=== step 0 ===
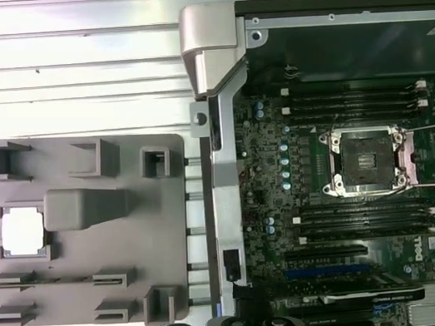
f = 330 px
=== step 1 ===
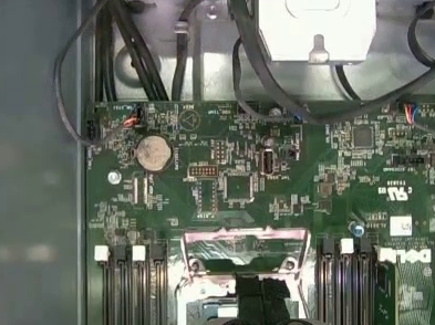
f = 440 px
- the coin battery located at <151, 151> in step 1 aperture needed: 0.8 inches
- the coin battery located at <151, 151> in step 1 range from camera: 9.9 inches
